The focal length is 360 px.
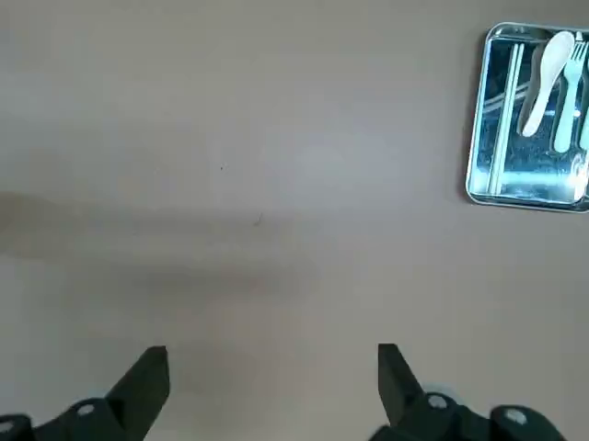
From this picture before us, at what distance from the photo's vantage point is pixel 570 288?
1.870ft

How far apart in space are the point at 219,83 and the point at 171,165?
0.147 m

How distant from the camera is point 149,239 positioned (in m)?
0.564

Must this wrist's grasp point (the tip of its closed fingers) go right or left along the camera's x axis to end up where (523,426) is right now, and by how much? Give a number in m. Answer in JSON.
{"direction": "right", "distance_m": 0.064}

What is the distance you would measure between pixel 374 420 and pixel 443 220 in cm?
34.9

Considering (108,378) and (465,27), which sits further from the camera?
(108,378)

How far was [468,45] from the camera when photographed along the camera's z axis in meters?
0.538

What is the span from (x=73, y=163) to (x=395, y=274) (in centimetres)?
53.7

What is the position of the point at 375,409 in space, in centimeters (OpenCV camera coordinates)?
(13.3, 31.1, 58.7)

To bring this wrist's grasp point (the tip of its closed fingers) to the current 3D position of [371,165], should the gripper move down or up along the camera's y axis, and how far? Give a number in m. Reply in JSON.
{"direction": "up", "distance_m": 0.142}

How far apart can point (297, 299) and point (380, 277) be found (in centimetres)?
13.7

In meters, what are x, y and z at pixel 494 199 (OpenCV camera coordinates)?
(0.310, -0.035, 0.552)

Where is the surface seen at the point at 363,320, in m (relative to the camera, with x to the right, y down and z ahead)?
(0.109, 0.159, 0.575)

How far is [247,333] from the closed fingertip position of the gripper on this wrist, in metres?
0.446

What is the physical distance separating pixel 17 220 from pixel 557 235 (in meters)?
0.859

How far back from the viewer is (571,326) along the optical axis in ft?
1.887

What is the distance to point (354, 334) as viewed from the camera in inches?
22.71

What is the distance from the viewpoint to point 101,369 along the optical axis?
581 mm

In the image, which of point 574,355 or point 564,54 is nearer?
point 564,54

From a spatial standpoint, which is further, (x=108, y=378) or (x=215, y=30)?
(x=108, y=378)

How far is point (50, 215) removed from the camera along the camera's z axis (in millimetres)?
560

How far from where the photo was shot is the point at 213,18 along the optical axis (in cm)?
53.4

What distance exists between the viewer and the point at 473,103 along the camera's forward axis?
54.6 cm

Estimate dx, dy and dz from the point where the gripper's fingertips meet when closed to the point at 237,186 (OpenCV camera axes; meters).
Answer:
(-0.082, -0.110, 0.401)

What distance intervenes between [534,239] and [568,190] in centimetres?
9.0
